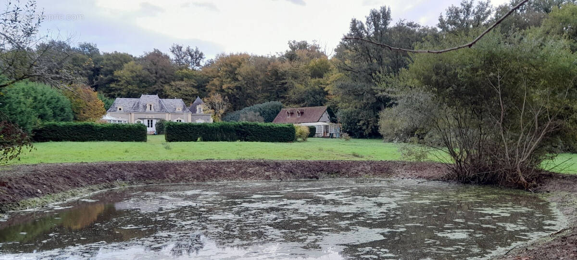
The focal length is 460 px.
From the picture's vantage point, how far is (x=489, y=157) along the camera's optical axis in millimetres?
15102

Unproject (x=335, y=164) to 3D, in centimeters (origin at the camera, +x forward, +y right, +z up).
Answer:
(1927, 198, -144)

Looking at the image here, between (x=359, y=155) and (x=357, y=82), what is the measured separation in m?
24.3

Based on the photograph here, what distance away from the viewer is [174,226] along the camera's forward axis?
8.40m

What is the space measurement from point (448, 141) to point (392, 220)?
7.59m

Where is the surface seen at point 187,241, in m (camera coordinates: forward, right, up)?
(7.11, -1.56, -1.73)

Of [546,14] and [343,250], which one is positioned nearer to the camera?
[343,250]

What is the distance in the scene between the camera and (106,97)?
224ft

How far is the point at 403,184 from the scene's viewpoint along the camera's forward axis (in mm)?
16094

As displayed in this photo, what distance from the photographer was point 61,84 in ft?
30.0

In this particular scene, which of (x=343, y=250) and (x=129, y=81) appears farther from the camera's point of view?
(x=129, y=81)

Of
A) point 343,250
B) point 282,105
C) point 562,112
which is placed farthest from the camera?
point 282,105

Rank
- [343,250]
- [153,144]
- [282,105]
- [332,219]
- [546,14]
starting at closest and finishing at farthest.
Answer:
[343,250], [332,219], [153,144], [546,14], [282,105]

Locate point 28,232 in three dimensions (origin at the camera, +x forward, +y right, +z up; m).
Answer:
(7.88, -4.45, -1.76)

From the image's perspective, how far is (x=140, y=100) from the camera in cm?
6275

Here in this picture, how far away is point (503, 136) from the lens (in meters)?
14.2

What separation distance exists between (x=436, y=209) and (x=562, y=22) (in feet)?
69.4

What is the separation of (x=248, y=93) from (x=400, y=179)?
175ft

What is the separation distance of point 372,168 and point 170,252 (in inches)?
530

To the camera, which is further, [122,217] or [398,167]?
[398,167]

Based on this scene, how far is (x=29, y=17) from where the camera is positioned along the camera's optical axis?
9.43m

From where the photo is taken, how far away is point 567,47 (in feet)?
43.8

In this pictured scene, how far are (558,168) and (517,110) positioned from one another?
539cm
